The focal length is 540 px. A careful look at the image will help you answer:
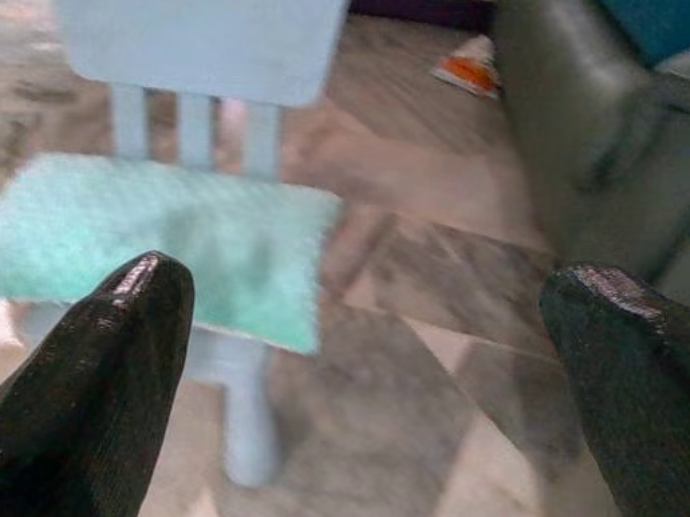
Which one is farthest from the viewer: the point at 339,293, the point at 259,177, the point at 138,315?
the point at 339,293

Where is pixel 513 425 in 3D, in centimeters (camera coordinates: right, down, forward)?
(27.1, 26.7, 88.8)

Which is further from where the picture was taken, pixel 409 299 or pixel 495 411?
pixel 409 299

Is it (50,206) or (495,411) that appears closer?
(50,206)

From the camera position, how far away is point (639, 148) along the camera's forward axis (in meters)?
0.842

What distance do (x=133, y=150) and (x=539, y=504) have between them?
75.5 centimetres

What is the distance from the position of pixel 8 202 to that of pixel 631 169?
87.7 cm

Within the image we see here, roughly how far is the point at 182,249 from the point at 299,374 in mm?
390

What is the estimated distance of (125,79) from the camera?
644 mm

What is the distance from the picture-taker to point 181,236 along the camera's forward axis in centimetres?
59.1

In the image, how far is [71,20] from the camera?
0.610 metres

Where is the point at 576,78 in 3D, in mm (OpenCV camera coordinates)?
(426, -331, 1003)

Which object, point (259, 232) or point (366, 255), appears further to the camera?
point (366, 255)

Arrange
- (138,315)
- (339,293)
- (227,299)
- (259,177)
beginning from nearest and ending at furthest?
1. (138,315)
2. (227,299)
3. (259,177)
4. (339,293)

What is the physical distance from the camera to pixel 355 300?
1023mm

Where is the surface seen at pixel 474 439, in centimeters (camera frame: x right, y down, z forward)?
(20.3, 28.3, 86.3)

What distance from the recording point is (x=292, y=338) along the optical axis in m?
0.573

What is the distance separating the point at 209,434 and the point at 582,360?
0.798 meters

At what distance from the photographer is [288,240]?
2.008ft

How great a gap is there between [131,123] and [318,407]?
50.2 cm

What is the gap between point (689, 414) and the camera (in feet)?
0.218

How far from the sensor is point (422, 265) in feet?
3.647
